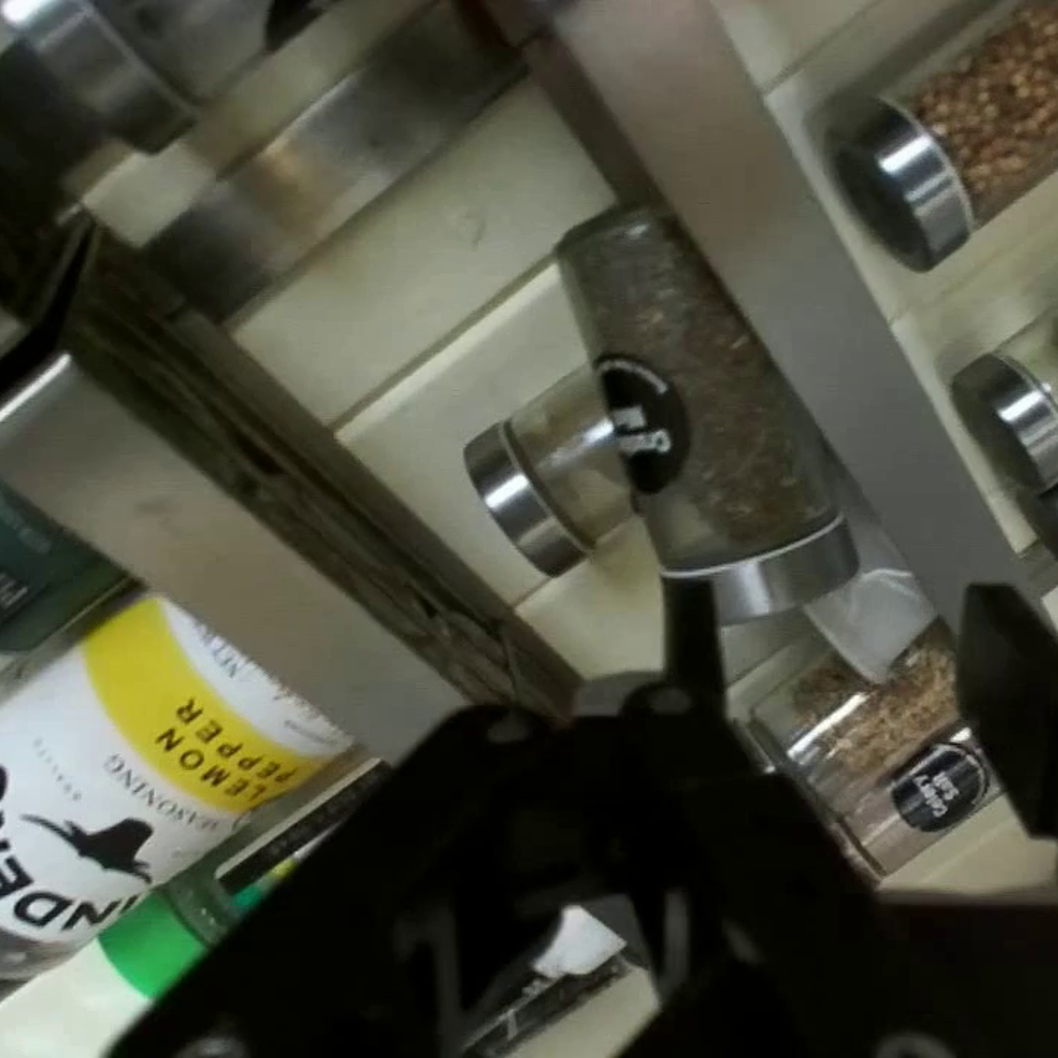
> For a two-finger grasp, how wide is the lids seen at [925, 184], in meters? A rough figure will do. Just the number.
0.04
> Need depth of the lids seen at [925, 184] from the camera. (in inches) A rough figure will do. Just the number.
10
